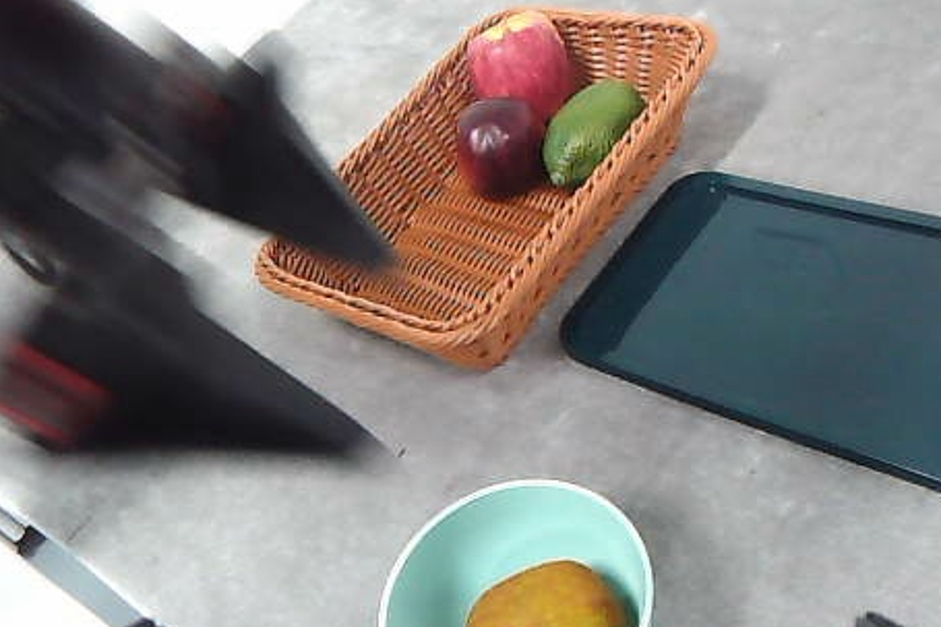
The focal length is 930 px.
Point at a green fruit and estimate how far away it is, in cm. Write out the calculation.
Location: (592, 129)
Opposite edges: (548, 175), (626, 81)
Span in pixels = sqrt((626 - 548)^2 + (175 - 81)^2) = 122 px
True span: about 7.6 cm
Distance = focal length * true span / span in pixels = 930 * 7.6 / 122 = 57.9 cm
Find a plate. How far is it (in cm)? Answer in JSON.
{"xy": [861, 332], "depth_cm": 48.5}
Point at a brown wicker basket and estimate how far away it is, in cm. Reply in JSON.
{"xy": [453, 267], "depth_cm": 60.1}
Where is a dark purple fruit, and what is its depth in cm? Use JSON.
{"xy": [497, 141], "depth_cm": 58.5}
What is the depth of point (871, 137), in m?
0.577
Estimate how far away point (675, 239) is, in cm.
56.8
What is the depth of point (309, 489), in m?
0.536
